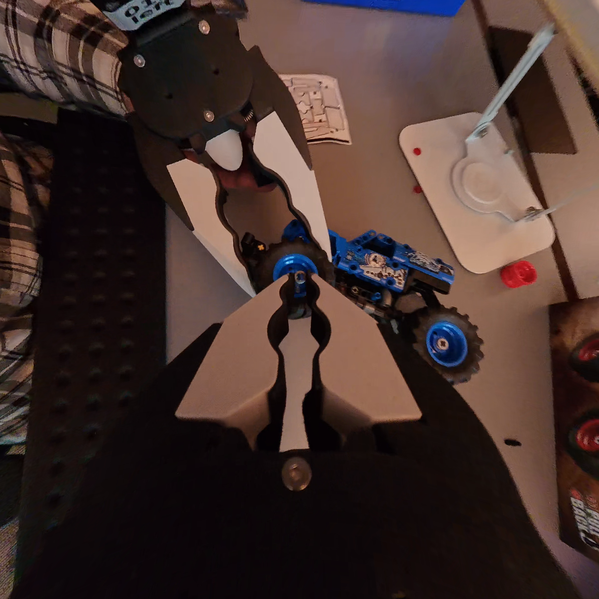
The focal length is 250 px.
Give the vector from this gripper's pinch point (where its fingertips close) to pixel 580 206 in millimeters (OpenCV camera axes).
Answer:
(423, -126, 226)

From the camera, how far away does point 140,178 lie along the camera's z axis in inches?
10.04

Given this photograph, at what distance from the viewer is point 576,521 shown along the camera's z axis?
25.7 centimetres

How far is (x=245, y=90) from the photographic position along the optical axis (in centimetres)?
14.8

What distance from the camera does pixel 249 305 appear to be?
0.104 metres

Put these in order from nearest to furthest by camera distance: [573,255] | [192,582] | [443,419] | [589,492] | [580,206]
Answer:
[192,582] → [443,419] → [589,492] → [573,255] → [580,206]

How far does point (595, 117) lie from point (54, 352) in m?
2.292

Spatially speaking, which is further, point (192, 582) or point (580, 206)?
point (580, 206)

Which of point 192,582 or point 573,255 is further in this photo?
point 573,255

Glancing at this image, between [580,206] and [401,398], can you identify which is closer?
[401,398]

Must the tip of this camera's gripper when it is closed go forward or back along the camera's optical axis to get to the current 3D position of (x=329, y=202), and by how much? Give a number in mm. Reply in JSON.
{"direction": "forward", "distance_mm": 156}

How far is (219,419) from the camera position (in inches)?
2.48

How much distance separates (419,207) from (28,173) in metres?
0.425

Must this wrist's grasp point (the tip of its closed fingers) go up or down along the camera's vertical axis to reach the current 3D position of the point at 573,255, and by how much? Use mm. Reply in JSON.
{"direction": "up", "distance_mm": 47}

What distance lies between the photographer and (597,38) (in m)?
0.185

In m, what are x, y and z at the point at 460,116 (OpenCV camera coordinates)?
(0.239, -0.271, 0.372)

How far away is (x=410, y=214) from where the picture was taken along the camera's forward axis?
0.325 meters

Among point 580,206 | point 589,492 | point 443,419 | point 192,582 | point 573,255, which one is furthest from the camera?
point 580,206

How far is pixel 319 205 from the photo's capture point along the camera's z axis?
174mm

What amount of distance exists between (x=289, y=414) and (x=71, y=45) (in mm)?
351

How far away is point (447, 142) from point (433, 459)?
0.436m

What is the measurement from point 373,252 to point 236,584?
20.0cm

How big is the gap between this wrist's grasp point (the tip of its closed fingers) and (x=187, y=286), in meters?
0.158

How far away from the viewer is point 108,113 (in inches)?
9.45

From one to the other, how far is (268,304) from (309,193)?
0.331 feet

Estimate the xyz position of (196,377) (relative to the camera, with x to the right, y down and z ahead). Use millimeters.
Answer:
(-30, 23, 73)

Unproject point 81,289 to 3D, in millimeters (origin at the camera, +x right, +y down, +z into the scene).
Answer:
(-193, -9, 223)
